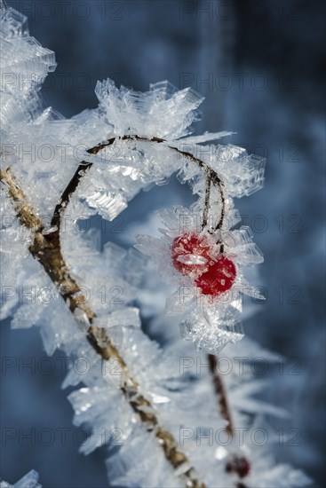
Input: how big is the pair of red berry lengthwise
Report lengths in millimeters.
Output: 15
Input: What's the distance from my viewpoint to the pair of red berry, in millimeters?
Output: 187
